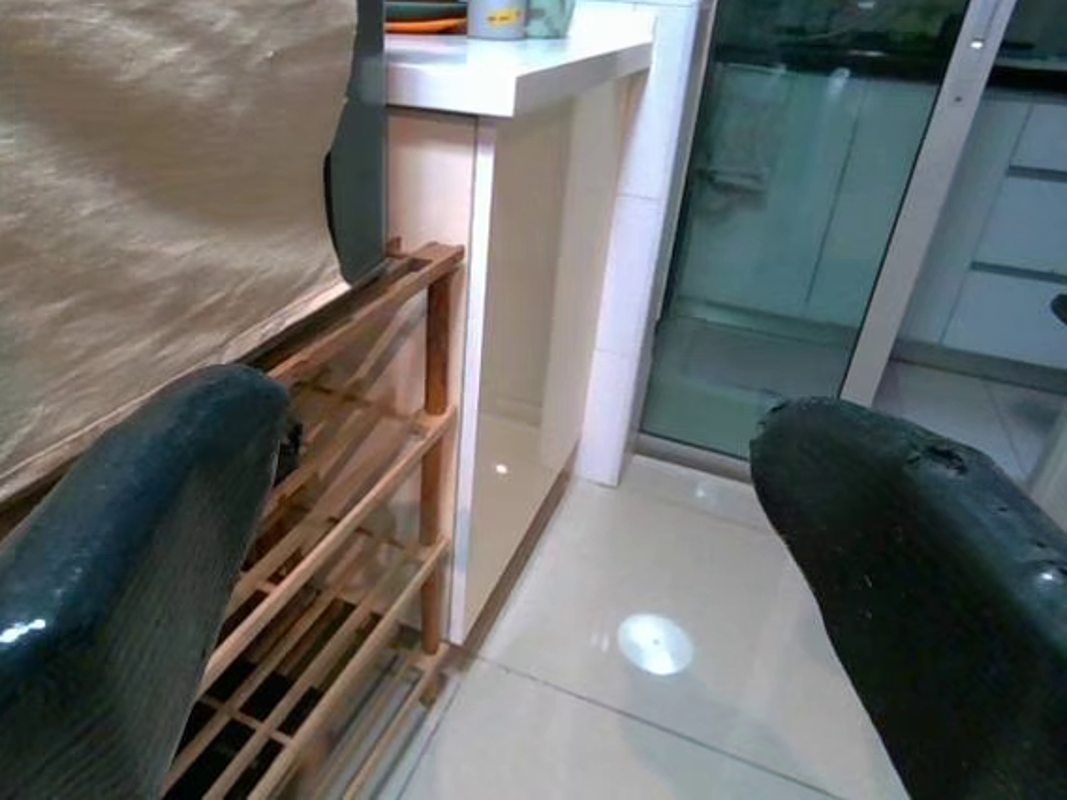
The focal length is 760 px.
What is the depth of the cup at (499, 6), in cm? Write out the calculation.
Real size ~ 7.4 cm
Endpoints: (468, 6), (526, 6)
Size in pixels = 526 - 468 = 58 px
Depth = focal length * real size / size in pixels = 760 * 7.4 / 58 = 97.0 cm
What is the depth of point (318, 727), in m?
0.702
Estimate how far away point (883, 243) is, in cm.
114.9
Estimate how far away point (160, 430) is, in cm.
7.3
